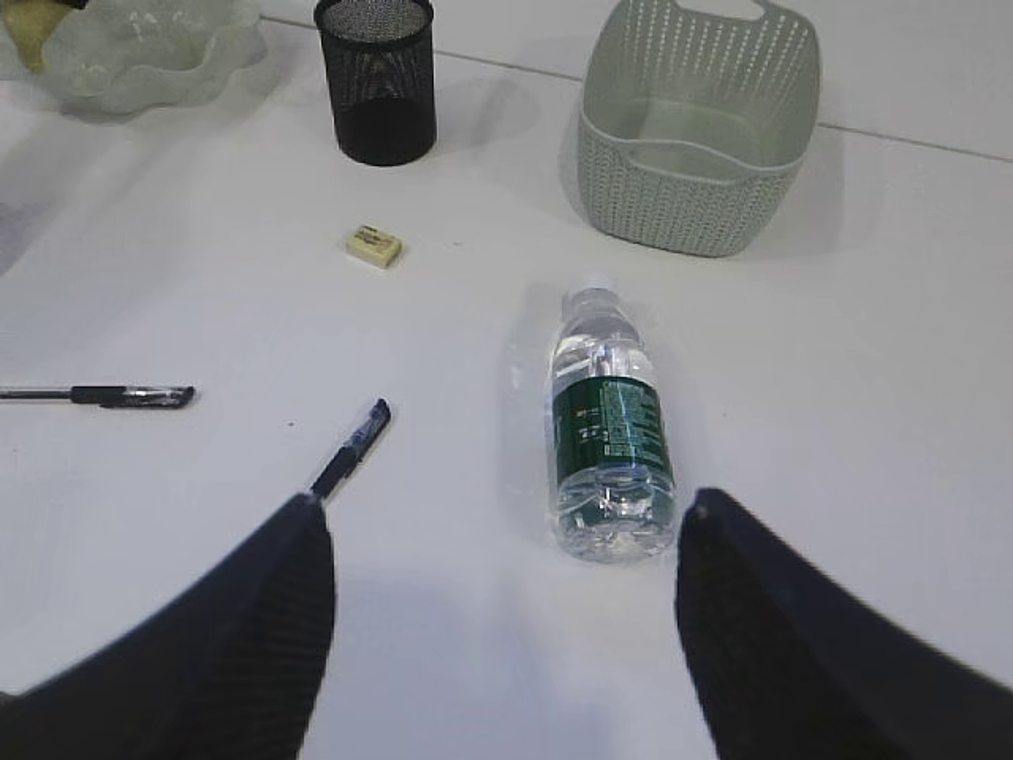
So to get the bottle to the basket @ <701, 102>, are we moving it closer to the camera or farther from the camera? Farther
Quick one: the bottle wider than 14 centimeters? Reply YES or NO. NO
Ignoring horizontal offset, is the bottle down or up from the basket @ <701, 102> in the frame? Down
